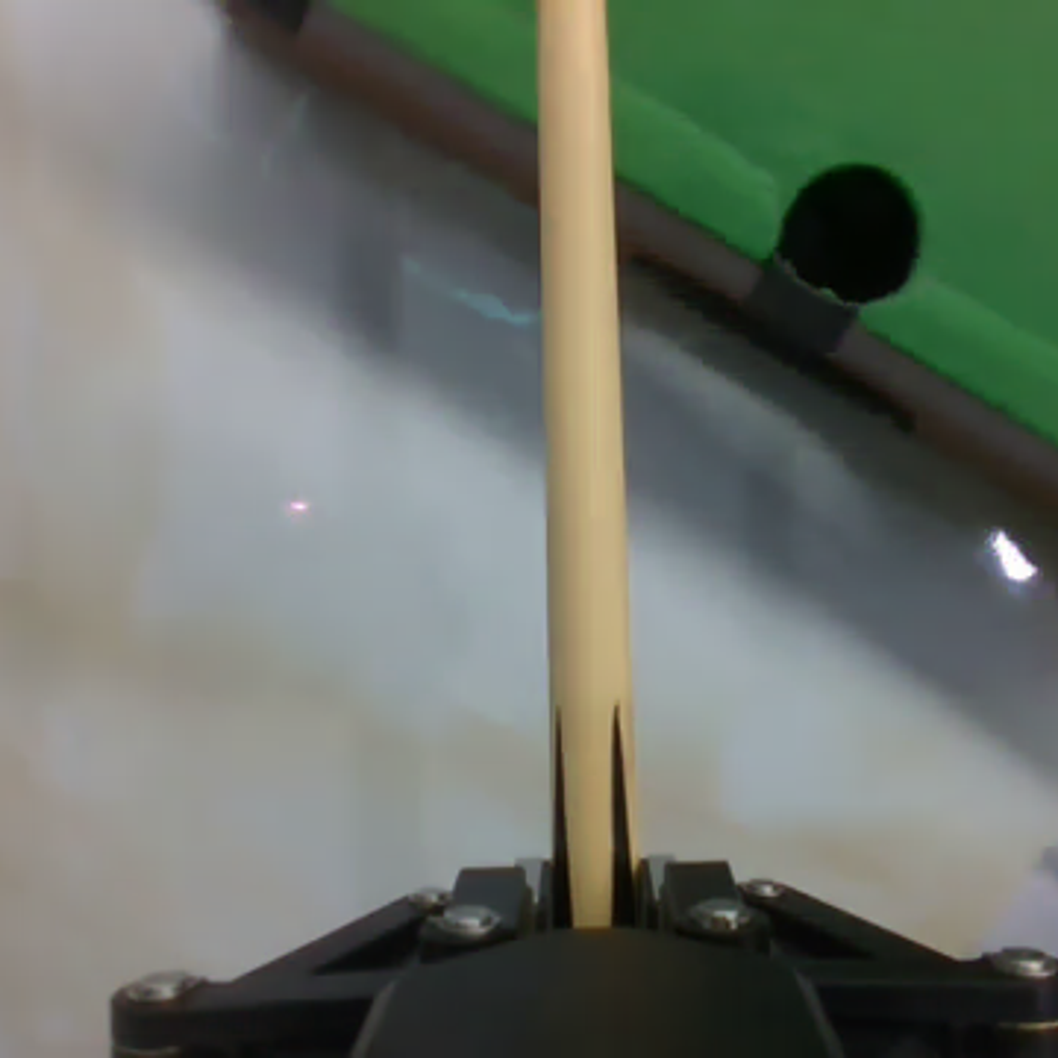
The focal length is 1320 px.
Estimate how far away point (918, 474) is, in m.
0.39
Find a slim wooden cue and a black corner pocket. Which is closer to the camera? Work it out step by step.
Slim wooden cue: pixel (592, 674), depth ≈ 16.2 cm
Black corner pocket: pixel (853, 221), depth ≈ 33.7 cm
Compare the depths: 16.2 < 33.7
Closer: slim wooden cue
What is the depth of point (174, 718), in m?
0.39
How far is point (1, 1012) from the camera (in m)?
0.40
